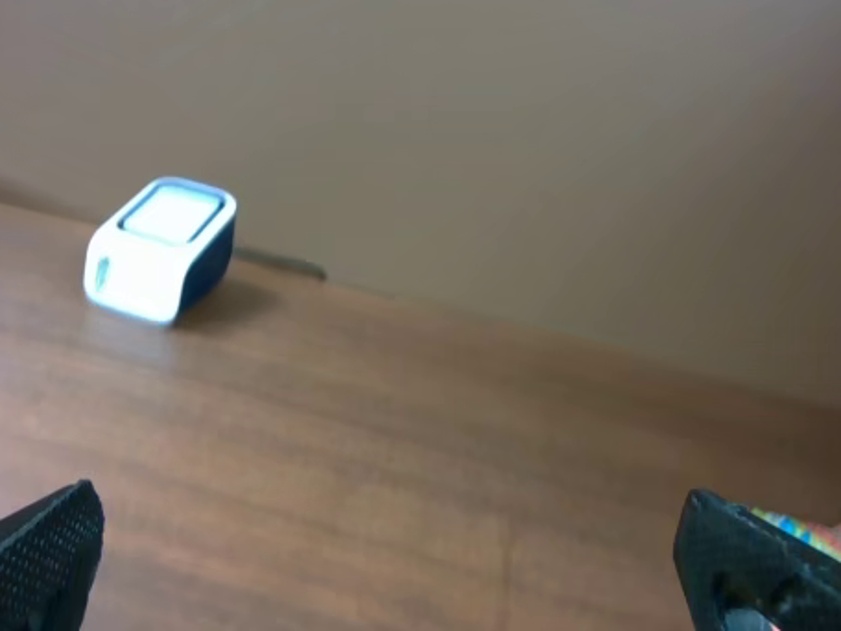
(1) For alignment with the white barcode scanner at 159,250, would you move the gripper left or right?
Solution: Left.
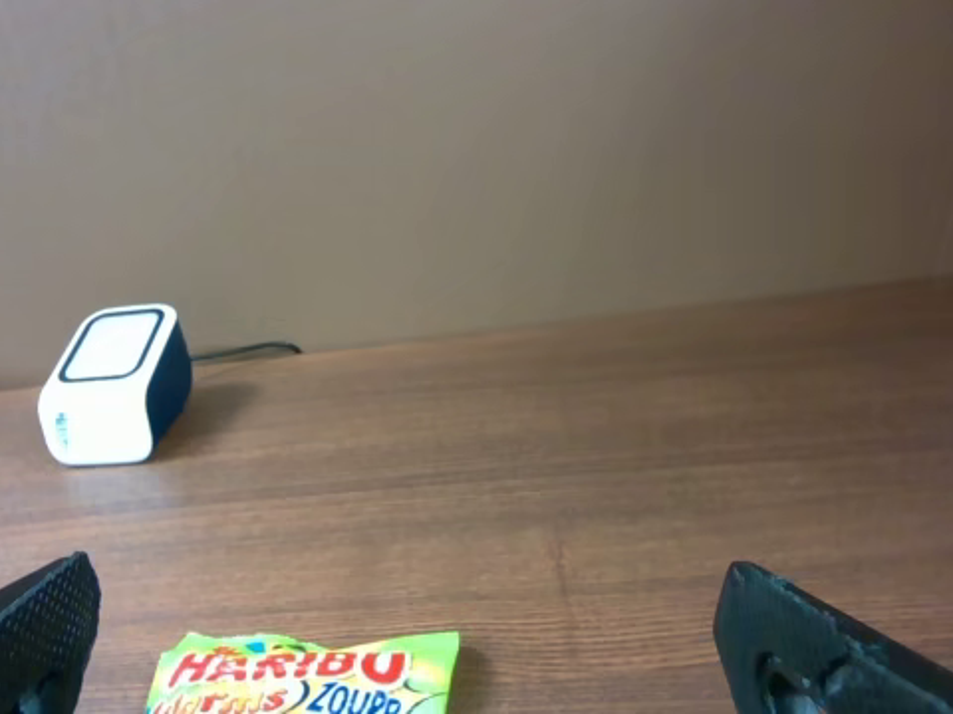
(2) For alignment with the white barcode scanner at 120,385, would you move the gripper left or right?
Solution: Left.
